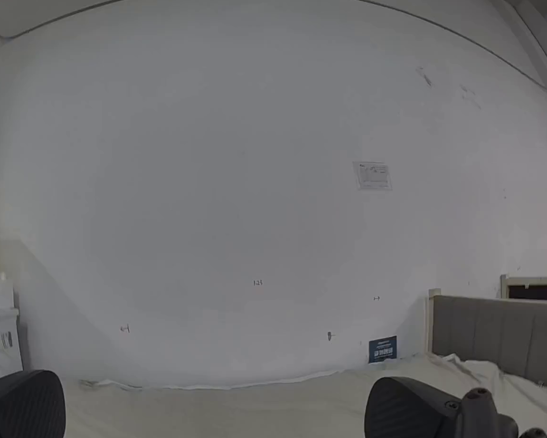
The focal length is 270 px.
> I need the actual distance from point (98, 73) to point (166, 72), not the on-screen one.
Roughly 0.47 m in a straight line.
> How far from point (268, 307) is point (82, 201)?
It comes to 1.08 m.
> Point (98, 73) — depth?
1.30 m.
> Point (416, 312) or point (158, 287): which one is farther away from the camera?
The more distant is point (416, 312).
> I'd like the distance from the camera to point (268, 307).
Looks like 1.19 m.
